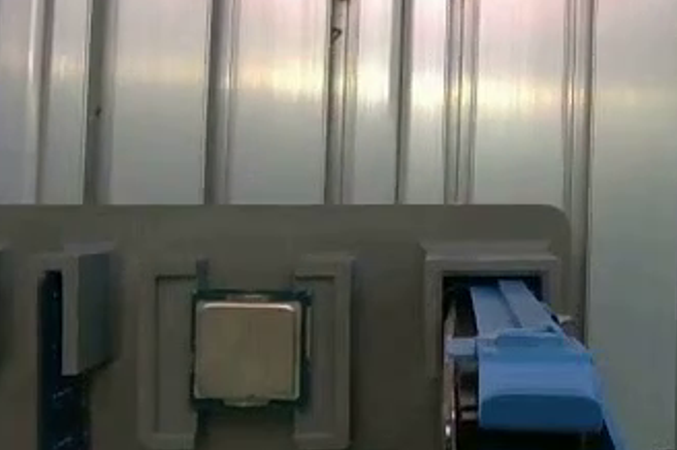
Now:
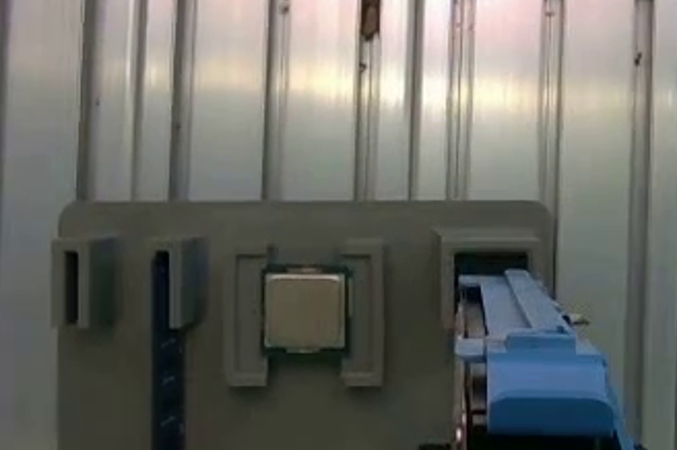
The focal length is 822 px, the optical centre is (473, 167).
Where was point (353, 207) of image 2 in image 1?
[315, 212]
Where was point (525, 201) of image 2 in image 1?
[538, 205]
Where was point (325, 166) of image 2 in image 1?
[285, 170]
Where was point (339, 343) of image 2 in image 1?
[292, 394]
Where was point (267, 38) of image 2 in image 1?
out of view
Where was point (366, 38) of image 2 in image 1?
out of view
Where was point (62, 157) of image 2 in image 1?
out of view
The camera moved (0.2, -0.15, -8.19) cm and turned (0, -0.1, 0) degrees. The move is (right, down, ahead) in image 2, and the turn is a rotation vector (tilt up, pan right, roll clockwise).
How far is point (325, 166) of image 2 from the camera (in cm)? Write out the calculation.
In image 1: (285, 170)
Lens distortion: small
With the camera's turn undone = (285, 170) rotated by (0, 0.1, 0) degrees = (287, 170)
Shift in x = 287 − 325 = -38 px
Pixels from centre = 287 − 473 = -186 px
Depth = (focal length × move right − pixels from centre × move ahead) ÷ shift = (822 × 0.2 − (-186) × (-8.19)) ÷ (-38) = (164.4 − 1523.34) ÷ (-38) = -1358.94 ÷ (-38) = 35.8 cm
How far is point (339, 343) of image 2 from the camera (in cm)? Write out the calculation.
In image 1: (292, 394)
Lens distortion: small
With the camera's turn undone = (292, 394) rotated by (0, 0.1, 0) degrees = (294, 394)
Shift in y = 394 − 343 = 51 px
Pixels from centre = 394 − 167 = 227 px
Depth = (focal length × move down − pixels from centre × move ahead) ÷ shift = (822 × (-0.15) − 227 × (-8.19)) ÷ 51 = (-123.3 − (-1859.13)) ÷ 51 = 1735.83 ÷ 51 = 34.0 cm
